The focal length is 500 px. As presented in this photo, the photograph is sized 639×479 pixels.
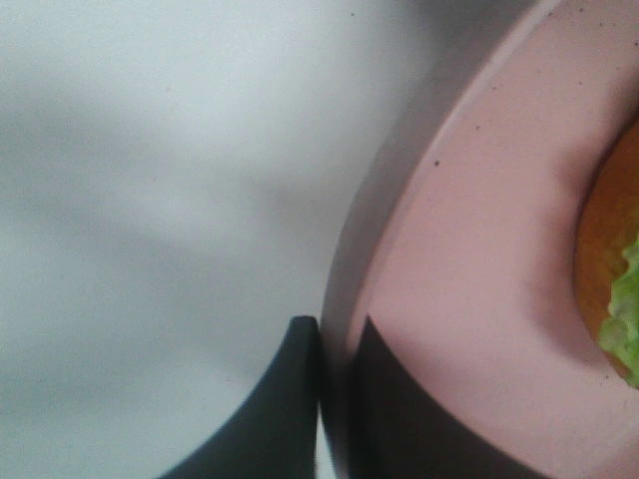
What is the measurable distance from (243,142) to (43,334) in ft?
0.303

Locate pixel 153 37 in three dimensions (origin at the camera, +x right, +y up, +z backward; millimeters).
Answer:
(-48, 53, -145)

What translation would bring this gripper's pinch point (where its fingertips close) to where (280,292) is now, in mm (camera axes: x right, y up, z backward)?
(-17, 2, -84)

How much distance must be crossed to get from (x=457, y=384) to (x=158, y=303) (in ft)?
0.350

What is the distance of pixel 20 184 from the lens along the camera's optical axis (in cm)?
14.6

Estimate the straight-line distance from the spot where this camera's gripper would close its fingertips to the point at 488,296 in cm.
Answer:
5.2

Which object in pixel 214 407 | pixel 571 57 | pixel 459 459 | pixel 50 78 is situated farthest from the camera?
pixel 214 407

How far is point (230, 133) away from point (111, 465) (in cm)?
14.4

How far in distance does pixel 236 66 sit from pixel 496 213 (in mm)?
91

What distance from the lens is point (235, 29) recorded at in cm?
15.4

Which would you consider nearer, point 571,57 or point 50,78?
point 571,57

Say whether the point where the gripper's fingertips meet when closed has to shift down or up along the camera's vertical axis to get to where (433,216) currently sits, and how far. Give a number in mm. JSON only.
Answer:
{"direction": "up", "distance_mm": 33}

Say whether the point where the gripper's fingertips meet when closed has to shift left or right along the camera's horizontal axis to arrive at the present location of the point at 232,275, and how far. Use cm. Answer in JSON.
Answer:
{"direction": "left", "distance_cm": 3.4}

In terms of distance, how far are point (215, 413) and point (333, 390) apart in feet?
0.450

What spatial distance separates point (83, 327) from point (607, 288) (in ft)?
0.540

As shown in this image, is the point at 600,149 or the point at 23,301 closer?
the point at 600,149

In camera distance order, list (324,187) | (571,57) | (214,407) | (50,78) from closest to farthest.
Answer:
(571,57) → (50,78) → (324,187) → (214,407)

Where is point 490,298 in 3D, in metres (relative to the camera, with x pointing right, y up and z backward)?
(0.048, -0.022, -0.140)

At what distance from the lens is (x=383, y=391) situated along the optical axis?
82 millimetres

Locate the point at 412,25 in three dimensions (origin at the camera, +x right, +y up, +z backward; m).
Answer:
(0.033, 0.071, -0.181)

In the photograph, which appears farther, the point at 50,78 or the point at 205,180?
the point at 205,180

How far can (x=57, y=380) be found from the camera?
177 mm

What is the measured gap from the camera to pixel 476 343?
14.2 cm

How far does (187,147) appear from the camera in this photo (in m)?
0.163

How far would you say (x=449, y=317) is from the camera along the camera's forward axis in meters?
0.136

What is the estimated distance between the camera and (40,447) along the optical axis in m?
0.185

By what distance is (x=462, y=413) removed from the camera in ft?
0.476
